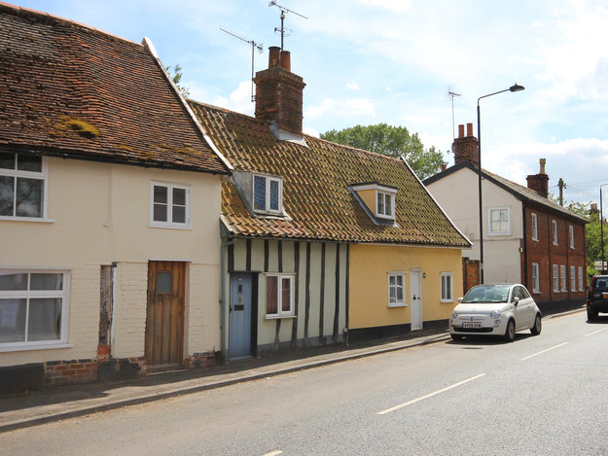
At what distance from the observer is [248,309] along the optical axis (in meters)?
13.8

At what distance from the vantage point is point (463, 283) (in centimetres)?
2382

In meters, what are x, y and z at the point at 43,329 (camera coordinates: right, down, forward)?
(-4.80, 1.87, 10.50)

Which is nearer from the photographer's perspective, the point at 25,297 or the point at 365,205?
the point at 25,297

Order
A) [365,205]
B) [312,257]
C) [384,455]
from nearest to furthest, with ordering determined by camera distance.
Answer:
[384,455], [312,257], [365,205]

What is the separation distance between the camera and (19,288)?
10310 mm

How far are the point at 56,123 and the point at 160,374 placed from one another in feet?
17.8

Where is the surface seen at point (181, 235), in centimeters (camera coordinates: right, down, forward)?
(-269, 17, 1239)

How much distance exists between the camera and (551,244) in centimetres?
3358

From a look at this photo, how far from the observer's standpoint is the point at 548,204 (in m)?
34.0

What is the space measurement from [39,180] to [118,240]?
183 cm

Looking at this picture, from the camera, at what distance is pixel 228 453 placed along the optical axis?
6293 mm

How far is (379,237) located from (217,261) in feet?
20.7

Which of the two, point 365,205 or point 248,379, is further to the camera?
point 365,205

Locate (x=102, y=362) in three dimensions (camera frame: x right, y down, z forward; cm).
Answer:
(-391, 261, 1102)

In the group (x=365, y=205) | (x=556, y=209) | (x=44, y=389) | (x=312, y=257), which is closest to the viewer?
(x=44, y=389)

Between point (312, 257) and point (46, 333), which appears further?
point (312, 257)

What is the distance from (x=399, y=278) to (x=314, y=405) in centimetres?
1100

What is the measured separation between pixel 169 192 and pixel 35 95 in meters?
3.22

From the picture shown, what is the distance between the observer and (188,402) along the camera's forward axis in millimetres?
9428

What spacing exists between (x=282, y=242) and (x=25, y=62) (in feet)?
23.2

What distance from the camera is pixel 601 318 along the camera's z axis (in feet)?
79.8

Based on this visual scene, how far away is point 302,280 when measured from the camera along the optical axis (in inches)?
598
